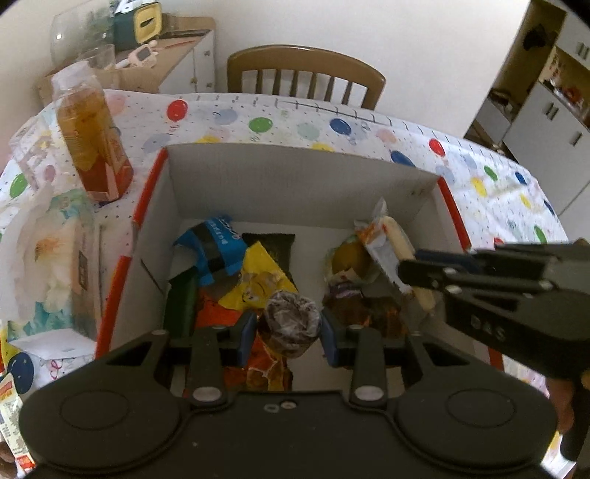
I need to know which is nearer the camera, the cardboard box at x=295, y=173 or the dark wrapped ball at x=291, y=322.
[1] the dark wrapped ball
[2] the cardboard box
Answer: 1
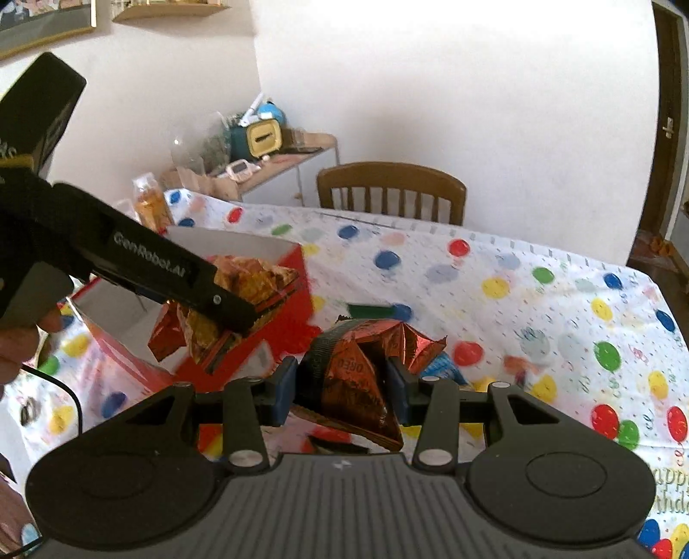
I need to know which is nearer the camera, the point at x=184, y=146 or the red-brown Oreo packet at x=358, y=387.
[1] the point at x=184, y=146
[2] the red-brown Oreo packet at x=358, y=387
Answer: 2
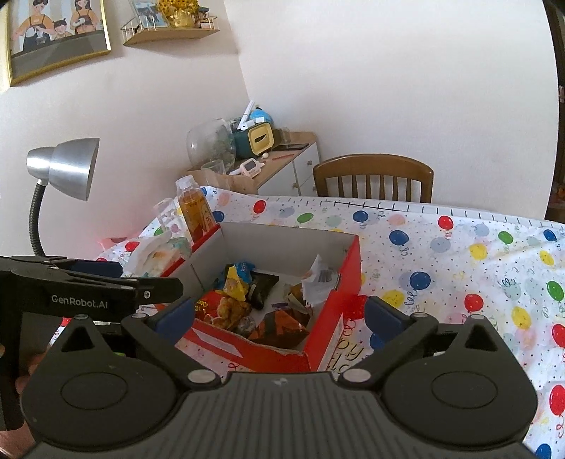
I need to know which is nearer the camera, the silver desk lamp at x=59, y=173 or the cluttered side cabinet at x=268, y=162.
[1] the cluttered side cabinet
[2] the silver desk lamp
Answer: 2
